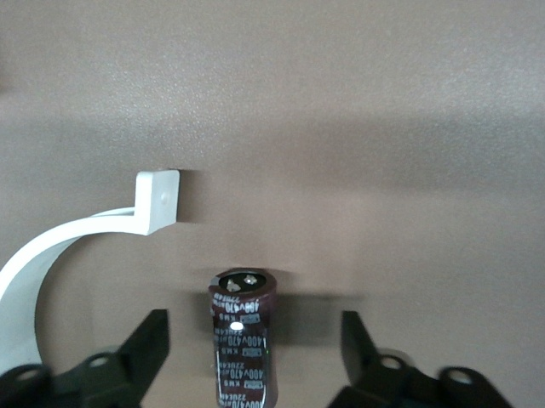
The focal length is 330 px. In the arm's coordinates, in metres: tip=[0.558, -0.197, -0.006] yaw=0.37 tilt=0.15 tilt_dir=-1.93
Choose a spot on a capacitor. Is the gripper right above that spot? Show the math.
Capacitor: pixel (244, 332)
Where the gripper would land: (254, 332)
Error right in the image ~ 0.001 m
Error up in the image ~ 0.017 m
Image right, in the arm's axes = (cos(yaw), sin(yaw)) = (cos(0.37), sin(0.37)) = (0.932, 0.362)
Image up, in the arm's axes = (-sin(yaw), cos(yaw)) = (-0.362, 0.932)
Move = error right * image right + error up * image up = 0.001 * (0.932, 0.362) + 0.017 * (-0.362, 0.932) = (-0.005, 0.016) m
Goal = tip + move = (0.558, -0.197) + (-0.005, 0.016) = (0.553, -0.181) m
Distance to move = sqrt((-0.005)**2 + 0.016**2) = 0.017 m
Lined up (within 0.02 m)? 0.017 < 0.02, so yes
